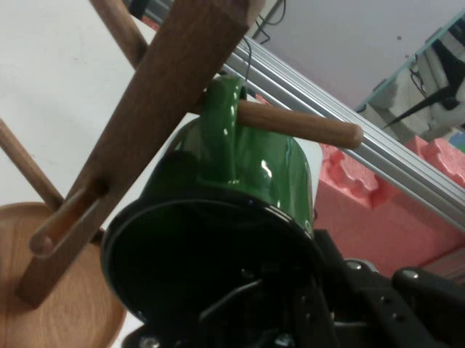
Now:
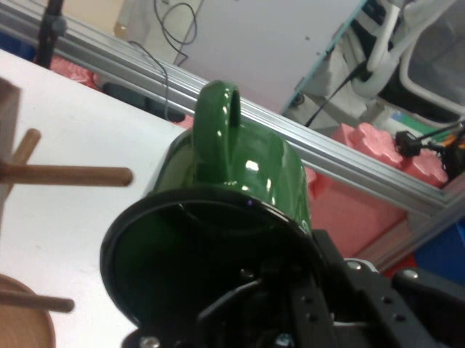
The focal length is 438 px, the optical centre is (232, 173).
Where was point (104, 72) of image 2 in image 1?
hidden
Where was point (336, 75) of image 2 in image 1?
[402, 88]
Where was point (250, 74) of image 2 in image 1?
[330, 67]
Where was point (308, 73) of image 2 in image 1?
[391, 75]
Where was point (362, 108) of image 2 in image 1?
[423, 126]
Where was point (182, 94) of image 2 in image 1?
[262, 75]
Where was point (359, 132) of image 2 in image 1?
[433, 147]
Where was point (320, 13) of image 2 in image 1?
[420, 13]
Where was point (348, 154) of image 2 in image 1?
[422, 167]
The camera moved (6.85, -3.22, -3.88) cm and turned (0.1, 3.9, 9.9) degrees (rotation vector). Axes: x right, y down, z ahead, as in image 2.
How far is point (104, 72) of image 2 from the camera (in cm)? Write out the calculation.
Same point in image 1: hidden, so can't triangulate
Depth by eye ≈ 90.4 cm
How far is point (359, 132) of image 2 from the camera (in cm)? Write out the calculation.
Same point in image 1: (433, 147)
Lens distortion: small
Without the rotation = (433, 147) rotated by (-0.1, -3.9, -9.9) degrees = (391, 118)
Disparity in x = 391 - 359 = 32 px
Pixels from centre = 391 - 232 = 159 px
Depth = (focal length * move right - pixels from centre * move ahead) / disparity = (438 * 6.85 - 159 * (-3.88)) / 32 = (3000.3 - (-616.92)) / 32 = 3617.22 / 32 = 113.0 cm
